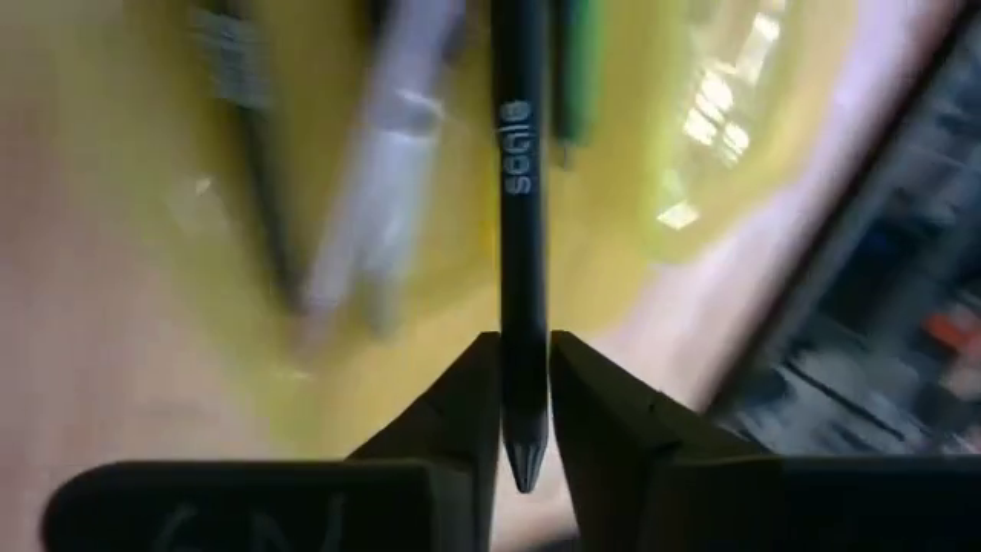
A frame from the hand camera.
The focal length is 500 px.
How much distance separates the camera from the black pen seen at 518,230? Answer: 9.6 cm.
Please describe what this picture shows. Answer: The picture shows a close view from above a dark two-fingered gripper, with blurred items on a yellow surface and a cluttered, dark-edged area to the right.
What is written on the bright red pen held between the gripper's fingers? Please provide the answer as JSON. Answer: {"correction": "The pen between the gripper's fingers is black, not bright red.", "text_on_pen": "seale or a similar word in pale letters, not entirely clear"}
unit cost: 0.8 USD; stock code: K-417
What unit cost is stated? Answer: The stated unit cost is 0.8 USD.
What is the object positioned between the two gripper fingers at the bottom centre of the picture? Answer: A black pen
